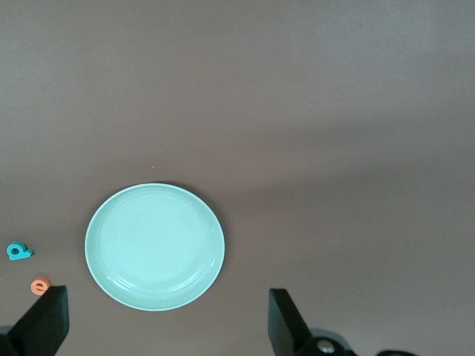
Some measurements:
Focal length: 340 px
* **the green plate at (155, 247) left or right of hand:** Left.
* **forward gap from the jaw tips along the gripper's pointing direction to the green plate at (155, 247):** 33.9 centimetres.
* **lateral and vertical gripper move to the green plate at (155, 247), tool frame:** 4.4 centimetres to the left; 9.3 centimetres down.
